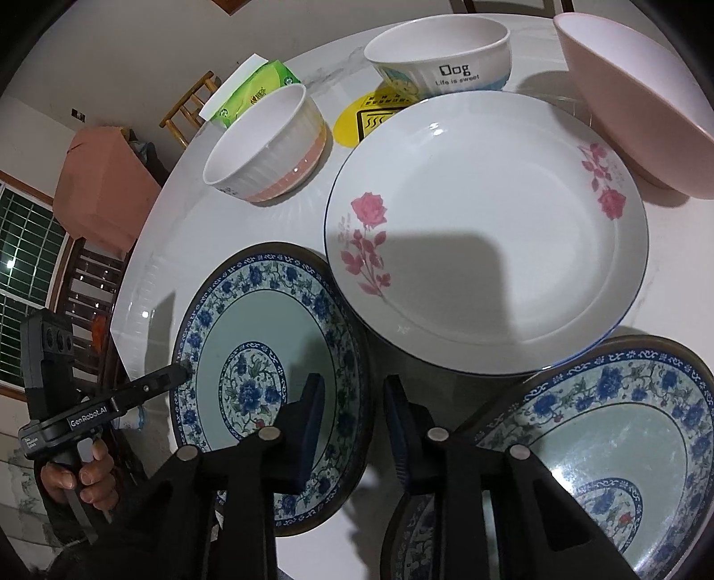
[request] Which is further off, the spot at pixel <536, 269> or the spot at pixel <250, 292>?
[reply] It's the spot at pixel <250, 292>.
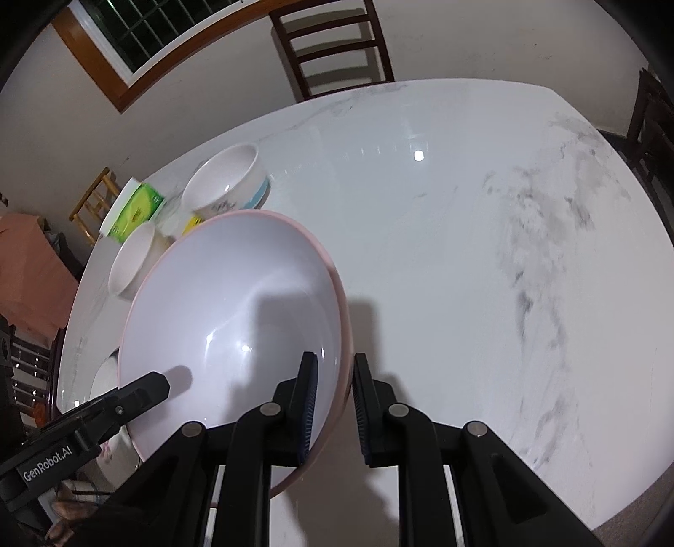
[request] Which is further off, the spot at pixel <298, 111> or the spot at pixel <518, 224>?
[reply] It's the spot at pixel <298, 111>.
